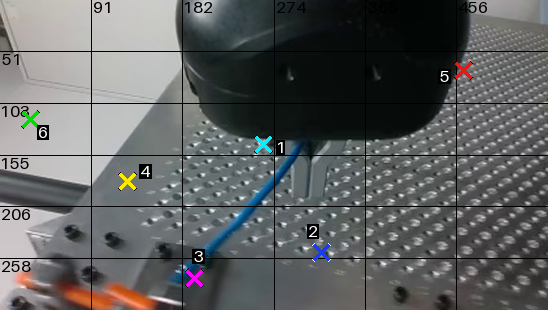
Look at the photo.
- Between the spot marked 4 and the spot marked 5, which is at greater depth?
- I'd go with the spot marked 5.
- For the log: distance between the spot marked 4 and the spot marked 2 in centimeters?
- Somewhere around 17.5 cm.
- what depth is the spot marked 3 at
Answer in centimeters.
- Roughly 27.0 cm from the viewpoint.
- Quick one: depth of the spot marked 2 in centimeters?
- About 30.3 cm.
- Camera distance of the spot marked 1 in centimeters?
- 39.8 cm or so.
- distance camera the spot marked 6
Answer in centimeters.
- The spot marked 6 sits about 147.1 cm away.
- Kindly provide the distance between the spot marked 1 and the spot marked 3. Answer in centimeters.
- About 16.8 cm apart.
